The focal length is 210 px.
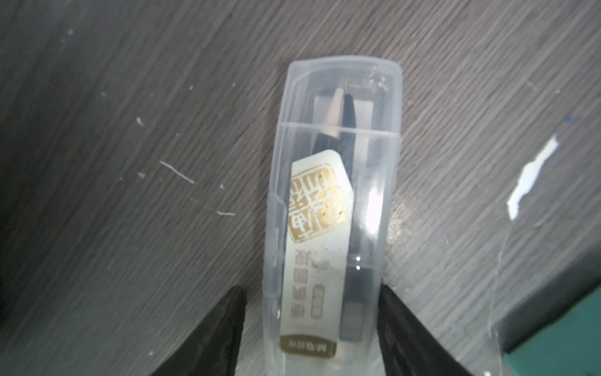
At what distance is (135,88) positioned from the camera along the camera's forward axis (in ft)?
0.279

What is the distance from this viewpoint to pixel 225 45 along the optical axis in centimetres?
8.3

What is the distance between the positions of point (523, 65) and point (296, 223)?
106mm

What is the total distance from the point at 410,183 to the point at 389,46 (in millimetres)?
52

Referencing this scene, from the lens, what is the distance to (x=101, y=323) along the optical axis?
0.319 feet

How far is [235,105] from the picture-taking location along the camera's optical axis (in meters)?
0.085

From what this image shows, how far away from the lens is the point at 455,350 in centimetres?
9.6

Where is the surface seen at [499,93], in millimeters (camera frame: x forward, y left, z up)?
(84, -77, 33)

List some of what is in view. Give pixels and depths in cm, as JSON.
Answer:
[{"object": "school supplies", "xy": [332, 201], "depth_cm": 7.3}, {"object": "table", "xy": [130, 130], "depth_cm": 8.7}]

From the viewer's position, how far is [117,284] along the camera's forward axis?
0.312 feet

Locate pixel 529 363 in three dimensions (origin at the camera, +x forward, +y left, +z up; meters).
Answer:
(0.090, -0.096, -0.073)

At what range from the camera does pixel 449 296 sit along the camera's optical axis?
9.3 cm

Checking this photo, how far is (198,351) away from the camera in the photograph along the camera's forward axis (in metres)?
0.061

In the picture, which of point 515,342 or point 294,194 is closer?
point 294,194

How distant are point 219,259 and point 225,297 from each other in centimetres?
1.5

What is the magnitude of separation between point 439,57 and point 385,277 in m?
0.087

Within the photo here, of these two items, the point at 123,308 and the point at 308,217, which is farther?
the point at 123,308
